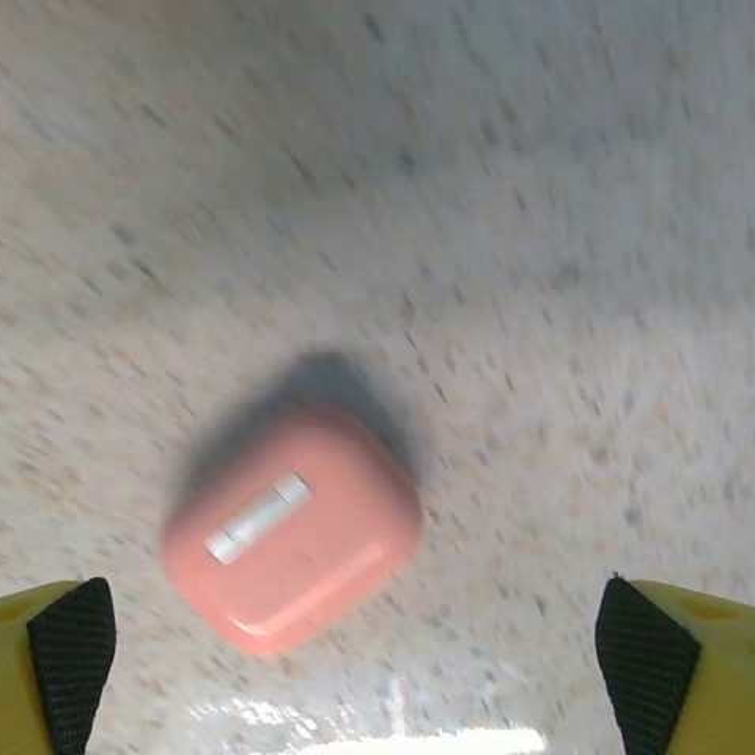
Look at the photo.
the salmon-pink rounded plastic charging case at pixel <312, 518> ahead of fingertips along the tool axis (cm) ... 4
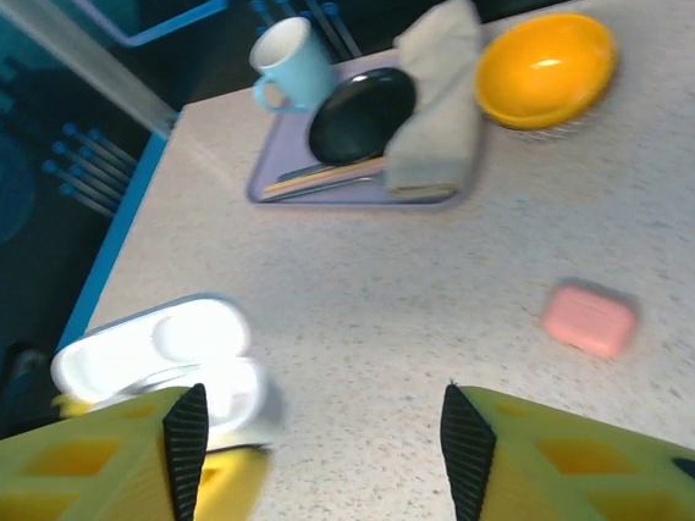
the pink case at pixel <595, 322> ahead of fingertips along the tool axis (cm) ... 21
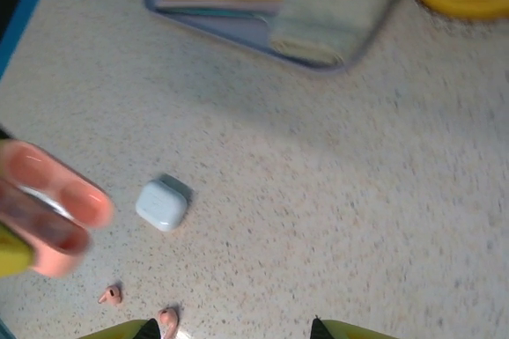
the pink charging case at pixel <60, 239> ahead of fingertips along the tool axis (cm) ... 8
